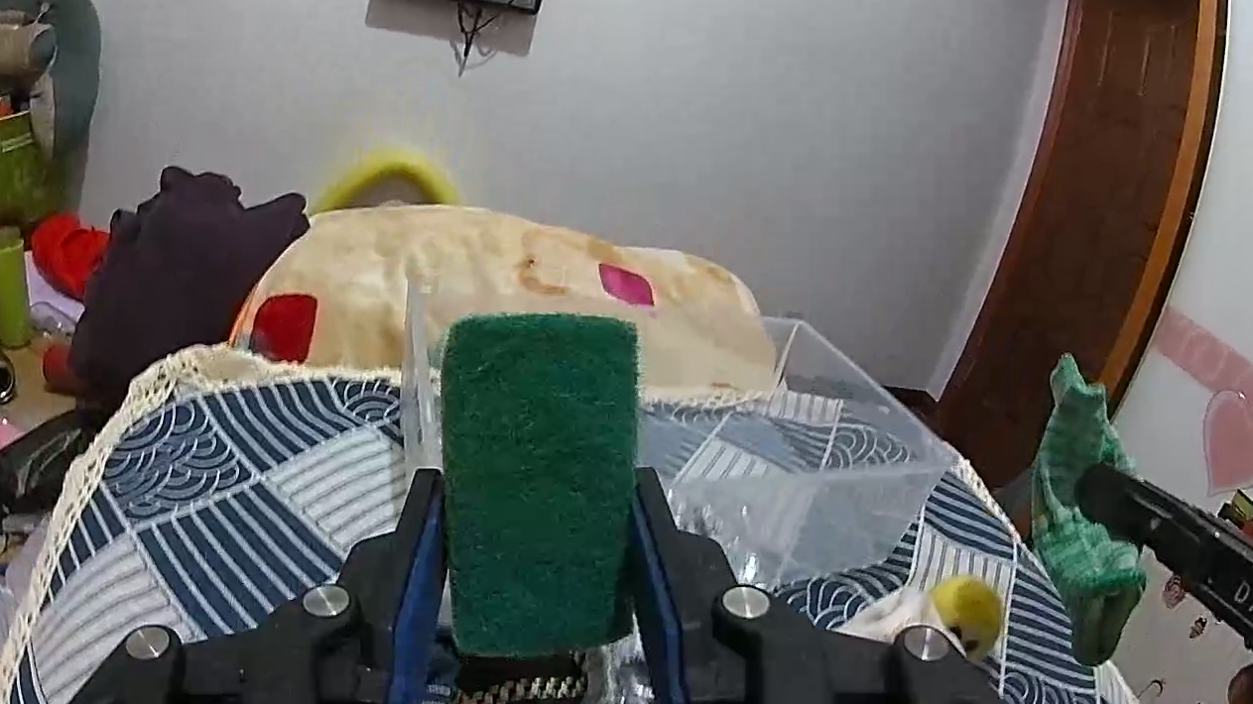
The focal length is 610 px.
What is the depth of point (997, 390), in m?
1.805
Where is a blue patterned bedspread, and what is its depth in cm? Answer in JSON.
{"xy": [241, 487], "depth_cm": 25.9}
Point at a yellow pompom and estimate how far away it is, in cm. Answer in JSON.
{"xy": [970, 606], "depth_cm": 20.2}
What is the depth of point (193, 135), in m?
1.356
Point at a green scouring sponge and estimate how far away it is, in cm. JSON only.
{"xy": [536, 477], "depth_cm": 10.0}
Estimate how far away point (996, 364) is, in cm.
183.2
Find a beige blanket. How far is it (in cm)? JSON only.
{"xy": [519, 279], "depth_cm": 76.0}
